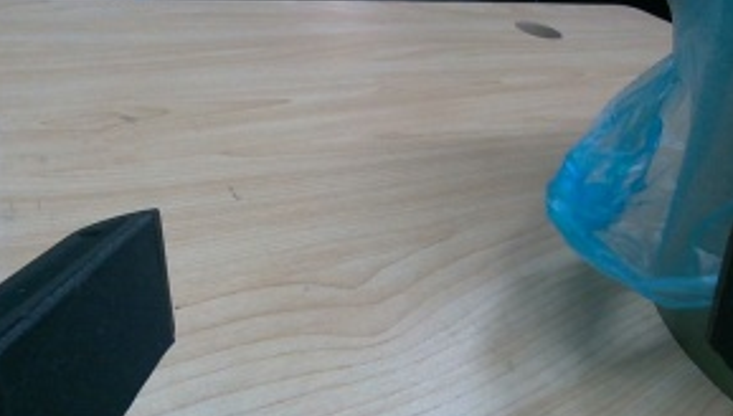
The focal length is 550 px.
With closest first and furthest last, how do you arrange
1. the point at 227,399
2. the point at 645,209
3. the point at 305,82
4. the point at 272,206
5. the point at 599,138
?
1. the point at 227,399
2. the point at 645,209
3. the point at 599,138
4. the point at 272,206
5. the point at 305,82

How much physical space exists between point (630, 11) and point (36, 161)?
2.247 feet

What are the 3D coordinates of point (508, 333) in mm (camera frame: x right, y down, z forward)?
(56, 49, 213)

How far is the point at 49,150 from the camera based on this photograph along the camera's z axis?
0.883ft

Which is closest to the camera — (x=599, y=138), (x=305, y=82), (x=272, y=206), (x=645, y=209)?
(x=645, y=209)

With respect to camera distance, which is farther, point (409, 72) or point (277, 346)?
point (409, 72)

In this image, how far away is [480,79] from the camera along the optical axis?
16.67 inches

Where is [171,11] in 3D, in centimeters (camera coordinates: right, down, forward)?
(-15.4, -15.5, 44.3)

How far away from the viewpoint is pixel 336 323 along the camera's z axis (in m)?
0.20

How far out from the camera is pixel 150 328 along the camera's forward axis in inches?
3.31

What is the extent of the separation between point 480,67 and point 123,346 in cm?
41.4

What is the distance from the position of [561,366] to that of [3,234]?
221 millimetres

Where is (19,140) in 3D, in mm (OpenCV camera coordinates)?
(-168, -32, 272)

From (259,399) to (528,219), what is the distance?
0.17 metres

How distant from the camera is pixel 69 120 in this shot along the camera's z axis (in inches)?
11.51

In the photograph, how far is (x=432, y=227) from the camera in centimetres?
26.2

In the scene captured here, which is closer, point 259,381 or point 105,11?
point 259,381

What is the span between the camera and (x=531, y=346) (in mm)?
209

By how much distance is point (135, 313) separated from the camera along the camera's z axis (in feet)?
0.26

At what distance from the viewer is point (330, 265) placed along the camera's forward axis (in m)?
0.23

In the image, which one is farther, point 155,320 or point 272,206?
point 272,206

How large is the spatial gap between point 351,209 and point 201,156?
0.08 metres

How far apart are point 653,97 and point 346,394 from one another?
15.8cm
